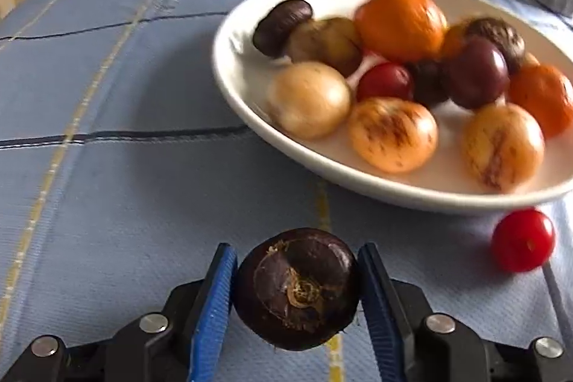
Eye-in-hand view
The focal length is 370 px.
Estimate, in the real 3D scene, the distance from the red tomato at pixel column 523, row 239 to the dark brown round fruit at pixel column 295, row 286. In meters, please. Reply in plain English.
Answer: In the real scene, the red tomato at pixel column 523, row 239 and the dark brown round fruit at pixel column 295, row 286 are separated by 0.098 metres, point to point.
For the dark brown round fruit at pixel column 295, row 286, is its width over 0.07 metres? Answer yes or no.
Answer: no
